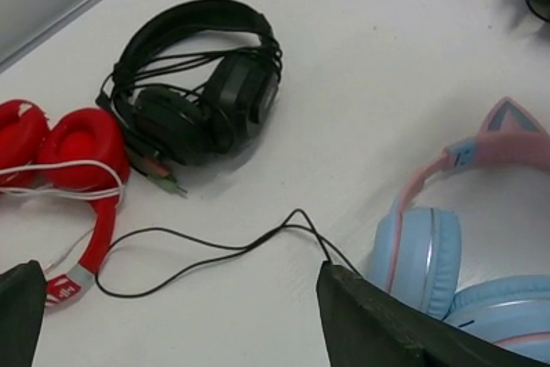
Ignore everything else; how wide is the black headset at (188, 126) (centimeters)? ~16 centimeters
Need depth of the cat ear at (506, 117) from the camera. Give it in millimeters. ~440 millimeters
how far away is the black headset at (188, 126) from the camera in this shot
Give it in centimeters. ~45 centimeters
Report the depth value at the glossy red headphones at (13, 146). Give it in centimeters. ~49 centimeters
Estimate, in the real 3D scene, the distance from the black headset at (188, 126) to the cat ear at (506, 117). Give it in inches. ~10 inches
